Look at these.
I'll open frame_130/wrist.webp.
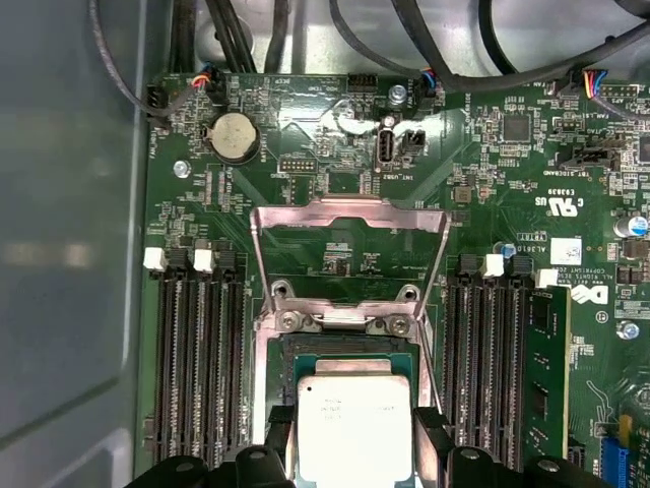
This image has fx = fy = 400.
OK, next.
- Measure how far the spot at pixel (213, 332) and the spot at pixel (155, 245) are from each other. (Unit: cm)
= 4.7
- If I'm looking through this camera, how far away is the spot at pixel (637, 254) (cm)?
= 16.7
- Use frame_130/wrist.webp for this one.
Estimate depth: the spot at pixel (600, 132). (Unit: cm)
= 17.2
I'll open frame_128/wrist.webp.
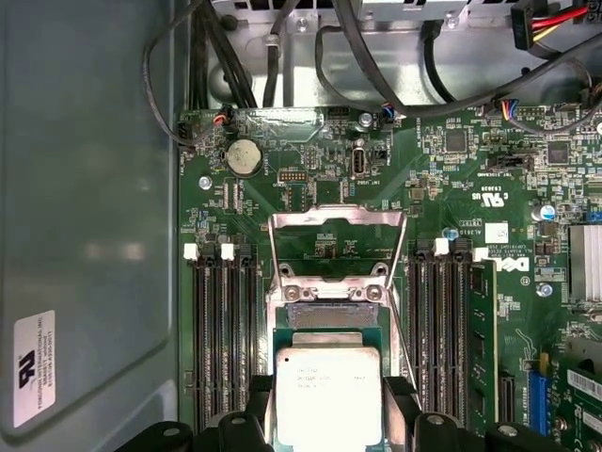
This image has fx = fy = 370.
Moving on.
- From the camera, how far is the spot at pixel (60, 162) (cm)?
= 12.1
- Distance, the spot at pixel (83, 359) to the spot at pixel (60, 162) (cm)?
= 7.0
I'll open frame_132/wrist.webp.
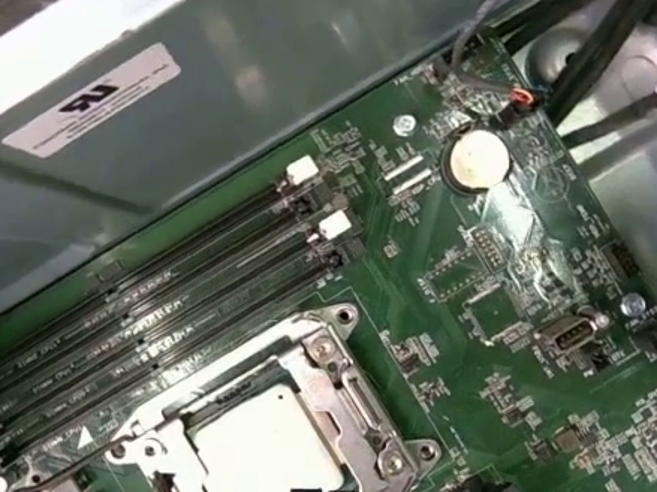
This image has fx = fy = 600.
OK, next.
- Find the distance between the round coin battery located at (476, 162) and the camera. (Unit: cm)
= 20.5
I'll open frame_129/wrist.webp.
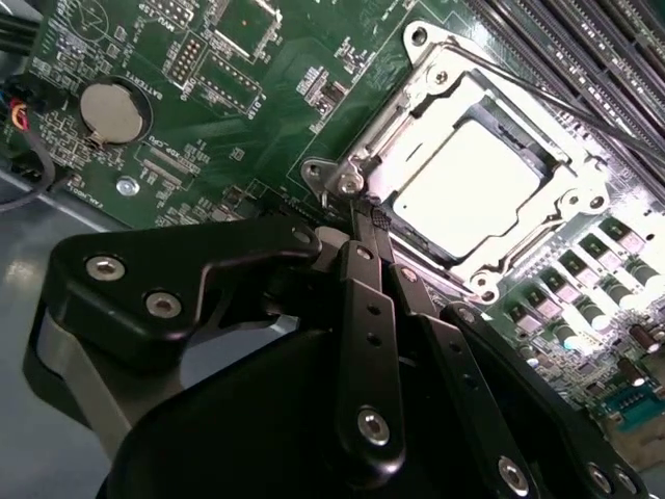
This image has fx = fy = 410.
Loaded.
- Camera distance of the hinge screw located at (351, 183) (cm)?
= 14.7
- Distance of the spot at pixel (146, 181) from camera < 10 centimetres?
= No.
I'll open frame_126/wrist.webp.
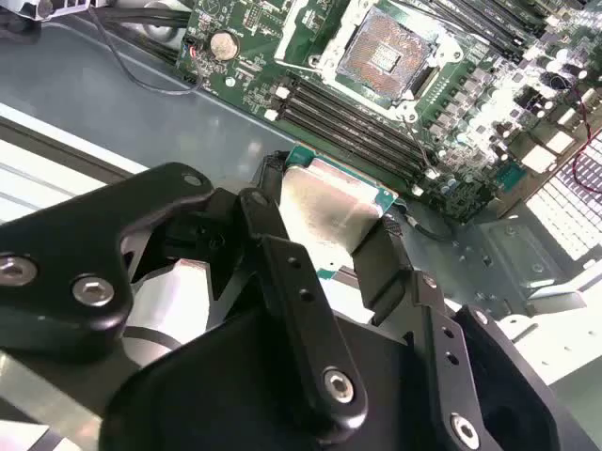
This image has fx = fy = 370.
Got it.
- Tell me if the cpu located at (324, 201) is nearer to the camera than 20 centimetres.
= Yes.
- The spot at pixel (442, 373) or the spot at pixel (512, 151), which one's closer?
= spot at pixel (442, 373)
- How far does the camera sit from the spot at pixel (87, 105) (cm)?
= 21.8
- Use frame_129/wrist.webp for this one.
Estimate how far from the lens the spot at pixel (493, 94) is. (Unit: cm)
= 13.4
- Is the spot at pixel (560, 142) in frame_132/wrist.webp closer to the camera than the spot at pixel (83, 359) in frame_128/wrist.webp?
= No.
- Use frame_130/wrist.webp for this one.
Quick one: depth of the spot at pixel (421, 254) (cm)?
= 17.4
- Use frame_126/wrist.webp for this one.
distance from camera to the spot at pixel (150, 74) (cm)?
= 28.3
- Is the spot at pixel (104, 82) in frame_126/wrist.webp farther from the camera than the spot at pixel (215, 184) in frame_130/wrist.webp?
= Yes.
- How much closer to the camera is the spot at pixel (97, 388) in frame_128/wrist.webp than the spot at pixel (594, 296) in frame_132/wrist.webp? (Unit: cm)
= 7.1
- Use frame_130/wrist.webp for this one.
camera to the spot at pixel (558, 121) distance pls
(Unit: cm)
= 17.2
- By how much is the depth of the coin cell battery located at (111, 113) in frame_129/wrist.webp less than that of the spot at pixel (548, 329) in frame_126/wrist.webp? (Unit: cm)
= 10.7
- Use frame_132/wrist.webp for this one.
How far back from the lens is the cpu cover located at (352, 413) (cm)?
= 20.0
